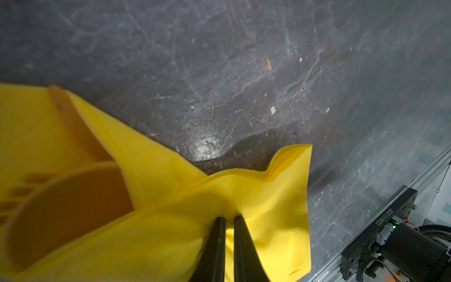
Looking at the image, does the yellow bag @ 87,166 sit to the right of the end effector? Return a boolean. False
